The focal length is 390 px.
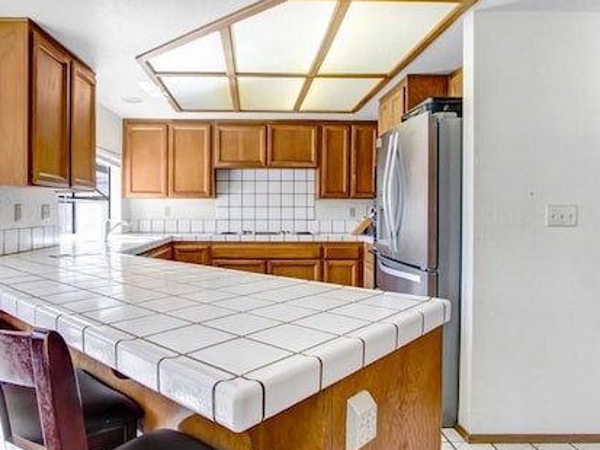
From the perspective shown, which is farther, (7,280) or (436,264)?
(436,264)

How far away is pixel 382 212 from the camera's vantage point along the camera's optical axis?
8.49 feet

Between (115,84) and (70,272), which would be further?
(115,84)

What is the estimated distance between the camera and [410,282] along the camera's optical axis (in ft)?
7.33

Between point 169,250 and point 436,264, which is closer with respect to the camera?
point 436,264

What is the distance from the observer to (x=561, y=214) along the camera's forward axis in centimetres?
206

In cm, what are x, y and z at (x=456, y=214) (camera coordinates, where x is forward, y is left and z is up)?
(211, -79, 6)

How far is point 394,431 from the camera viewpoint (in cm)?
92

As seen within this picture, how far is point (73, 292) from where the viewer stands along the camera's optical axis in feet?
3.60

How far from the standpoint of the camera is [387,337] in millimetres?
816

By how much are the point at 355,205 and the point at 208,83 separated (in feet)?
7.44

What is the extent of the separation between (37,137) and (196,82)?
1.20 meters

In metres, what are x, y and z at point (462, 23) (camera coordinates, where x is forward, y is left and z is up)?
(2.05, -0.80, 1.02)

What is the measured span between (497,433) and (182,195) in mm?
3161

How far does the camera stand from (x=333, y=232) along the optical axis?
441 centimetres

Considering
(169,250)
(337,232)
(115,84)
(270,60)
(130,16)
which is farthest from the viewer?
(337,232)

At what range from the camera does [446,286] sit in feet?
6.84

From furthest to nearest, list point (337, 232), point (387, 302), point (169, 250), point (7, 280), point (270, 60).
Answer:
point (337, 232), point (169, 250), point (270, 60), point (7, 280), point (387, 302)

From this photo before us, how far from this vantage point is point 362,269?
390 cm

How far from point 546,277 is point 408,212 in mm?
711

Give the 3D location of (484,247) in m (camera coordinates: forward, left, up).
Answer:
(2.03, -0.89, -0.11)

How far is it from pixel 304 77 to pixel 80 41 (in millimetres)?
1374

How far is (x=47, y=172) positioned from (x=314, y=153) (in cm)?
263
